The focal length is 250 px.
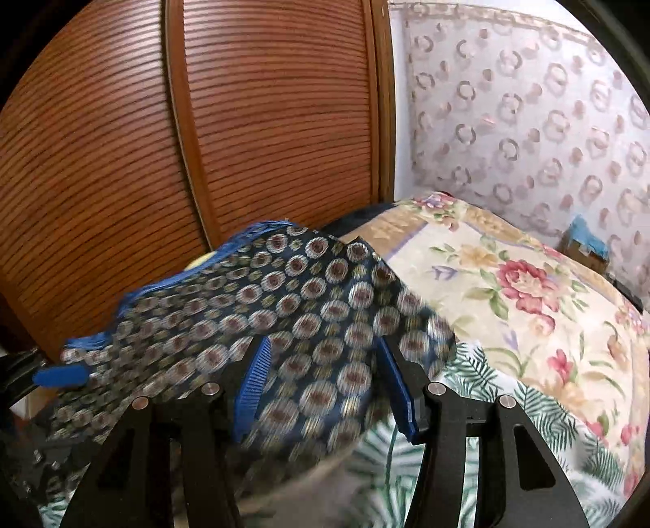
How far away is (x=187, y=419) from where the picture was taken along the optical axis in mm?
57

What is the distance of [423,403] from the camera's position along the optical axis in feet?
0.231

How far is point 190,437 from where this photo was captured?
5.1 centimetres

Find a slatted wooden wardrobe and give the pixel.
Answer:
[243, 121]

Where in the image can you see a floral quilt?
(507,284)

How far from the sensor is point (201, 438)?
0.170 ft

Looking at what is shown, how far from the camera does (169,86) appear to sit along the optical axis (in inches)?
10.37
